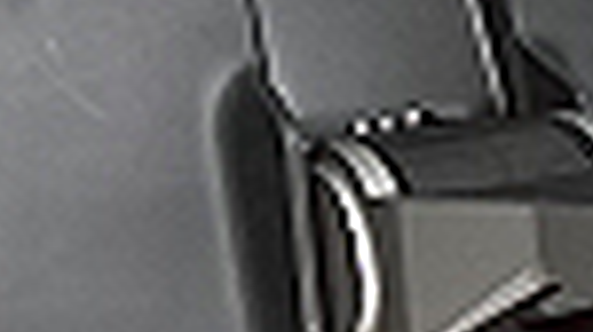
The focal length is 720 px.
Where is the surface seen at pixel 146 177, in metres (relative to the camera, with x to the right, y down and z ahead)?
(-0.084, 0.006, 0.401)

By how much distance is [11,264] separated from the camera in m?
0.376

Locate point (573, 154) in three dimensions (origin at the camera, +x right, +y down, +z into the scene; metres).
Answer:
(0.166, -0.007, 0.433)

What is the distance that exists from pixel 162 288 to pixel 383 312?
4.86 inches

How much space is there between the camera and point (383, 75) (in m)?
0.498

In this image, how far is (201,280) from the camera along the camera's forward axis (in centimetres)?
40.2

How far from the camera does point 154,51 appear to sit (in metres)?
0.411

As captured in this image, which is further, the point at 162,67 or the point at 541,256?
the point at 162,67

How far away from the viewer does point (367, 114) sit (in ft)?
1.602

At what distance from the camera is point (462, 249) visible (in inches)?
12.58

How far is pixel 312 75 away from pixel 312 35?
2.8 cm

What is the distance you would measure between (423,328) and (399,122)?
0.191 meters

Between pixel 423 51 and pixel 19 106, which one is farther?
pixel 423 51

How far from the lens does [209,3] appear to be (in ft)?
1.395

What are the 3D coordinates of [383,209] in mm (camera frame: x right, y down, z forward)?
(42, 21, 351)

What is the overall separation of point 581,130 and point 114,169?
0.282 meters

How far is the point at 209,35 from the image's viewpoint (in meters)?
0.422

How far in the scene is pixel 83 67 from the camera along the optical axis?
0.398 meters

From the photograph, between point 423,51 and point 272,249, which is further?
point 423,51

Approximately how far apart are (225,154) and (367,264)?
0.360ft

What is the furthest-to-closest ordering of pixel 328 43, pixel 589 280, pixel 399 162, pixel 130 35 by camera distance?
pixel 328 43 → pixel 130 35 → pixel 399 162 → pixel 589 280

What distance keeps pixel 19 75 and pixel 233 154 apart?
125 mm

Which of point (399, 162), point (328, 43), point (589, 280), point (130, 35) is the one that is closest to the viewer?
point (589, 280)
